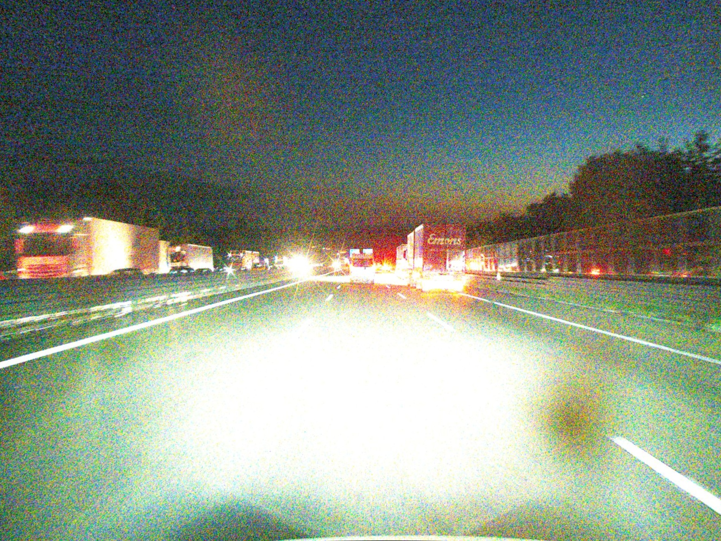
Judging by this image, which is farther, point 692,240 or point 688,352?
point 692,240

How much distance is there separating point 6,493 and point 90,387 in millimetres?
4247

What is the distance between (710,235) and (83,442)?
897 inches

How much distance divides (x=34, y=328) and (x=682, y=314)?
58.9 feet

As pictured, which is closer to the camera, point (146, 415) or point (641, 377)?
point (146, 415)

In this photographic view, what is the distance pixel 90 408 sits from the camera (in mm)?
7854

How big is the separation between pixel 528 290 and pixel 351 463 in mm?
37787

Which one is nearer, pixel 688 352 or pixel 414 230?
pixel 688 352

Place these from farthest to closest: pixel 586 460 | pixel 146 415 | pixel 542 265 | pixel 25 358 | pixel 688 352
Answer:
pixel 542 265
pixel 688 352
pixel 25 358
pixel 146 415
pixel 586 460

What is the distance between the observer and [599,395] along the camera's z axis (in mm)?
8878

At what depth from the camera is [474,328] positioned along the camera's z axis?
18850 millimetres

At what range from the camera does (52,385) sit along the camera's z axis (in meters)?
9.35

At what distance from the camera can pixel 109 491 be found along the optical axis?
5.03m

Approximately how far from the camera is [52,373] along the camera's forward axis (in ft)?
33.8

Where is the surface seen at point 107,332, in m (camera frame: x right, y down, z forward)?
(-5.56, 1.31, 16.22)

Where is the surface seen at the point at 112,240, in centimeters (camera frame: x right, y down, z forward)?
(-1418, -166, 4207)

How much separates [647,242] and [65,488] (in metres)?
28.4

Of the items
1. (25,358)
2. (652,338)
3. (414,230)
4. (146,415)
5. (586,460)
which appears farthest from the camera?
(414,230)

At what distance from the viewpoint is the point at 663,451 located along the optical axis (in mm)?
6187

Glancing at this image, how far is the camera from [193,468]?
5.60 m

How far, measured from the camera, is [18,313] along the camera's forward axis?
1472cm

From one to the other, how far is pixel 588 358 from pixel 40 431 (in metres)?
9.08

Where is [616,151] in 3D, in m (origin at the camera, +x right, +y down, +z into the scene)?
(19.04, -8.41, 53.45)
